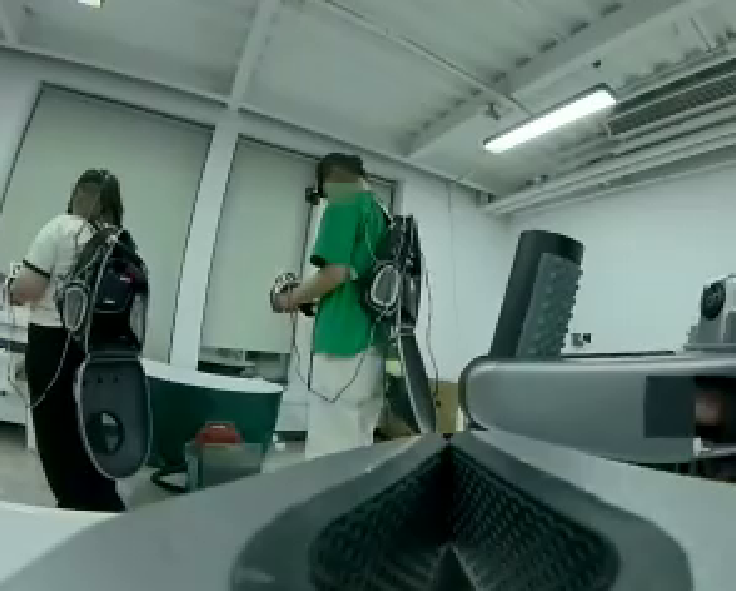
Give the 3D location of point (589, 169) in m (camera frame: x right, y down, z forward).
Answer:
(2.031, -1.159, 2.972)

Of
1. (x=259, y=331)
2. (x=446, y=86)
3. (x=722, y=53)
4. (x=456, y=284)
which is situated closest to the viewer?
(x=722, y=53)

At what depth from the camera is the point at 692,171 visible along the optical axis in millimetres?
2379

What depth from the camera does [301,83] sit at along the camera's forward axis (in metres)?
2.88

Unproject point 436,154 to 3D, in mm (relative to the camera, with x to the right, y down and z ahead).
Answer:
(695, -1485, 3725)

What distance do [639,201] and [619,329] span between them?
1.26 meters

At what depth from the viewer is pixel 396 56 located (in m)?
2.38

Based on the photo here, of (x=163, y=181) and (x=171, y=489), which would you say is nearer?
(x=171, y=489)

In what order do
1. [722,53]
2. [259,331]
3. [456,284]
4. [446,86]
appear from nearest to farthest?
1. [722,53]
2. [446,86]
3. [259,331]
4. [456,284]

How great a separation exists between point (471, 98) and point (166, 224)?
2.70m

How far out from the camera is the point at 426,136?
3.30 m

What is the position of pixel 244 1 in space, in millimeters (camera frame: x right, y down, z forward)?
(-876, -1841, 2006)

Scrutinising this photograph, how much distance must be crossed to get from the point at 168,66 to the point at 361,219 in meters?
2.58

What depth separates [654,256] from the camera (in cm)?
277.3

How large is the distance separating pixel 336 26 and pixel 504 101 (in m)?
1.28

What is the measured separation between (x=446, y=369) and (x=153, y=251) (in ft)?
9.82

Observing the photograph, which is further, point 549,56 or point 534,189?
point 534,189

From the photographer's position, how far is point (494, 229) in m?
4.39

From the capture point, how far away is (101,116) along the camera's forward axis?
270.2 cm

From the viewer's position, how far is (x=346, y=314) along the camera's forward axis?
55.52 inches

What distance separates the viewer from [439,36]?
2.12 m

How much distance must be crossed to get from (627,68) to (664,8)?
755 millimetres

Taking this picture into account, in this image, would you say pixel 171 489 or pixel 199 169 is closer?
pixel 171 489
